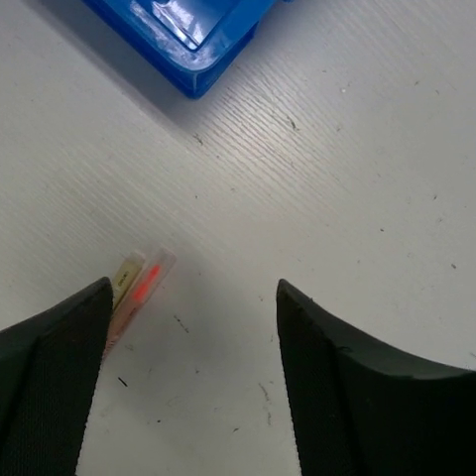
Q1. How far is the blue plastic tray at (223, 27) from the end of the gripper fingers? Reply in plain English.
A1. Measured at the fingertips, my distance to the blue plastic tray at (223, 27) is 110 mm.

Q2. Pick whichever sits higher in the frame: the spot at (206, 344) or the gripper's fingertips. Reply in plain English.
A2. The gripper's fingertips are higher in the frame.

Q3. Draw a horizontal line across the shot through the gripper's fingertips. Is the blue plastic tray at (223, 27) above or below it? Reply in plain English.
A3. The blue plastic tray at (223, 27) appears above the gripper's fingertips in the shot.

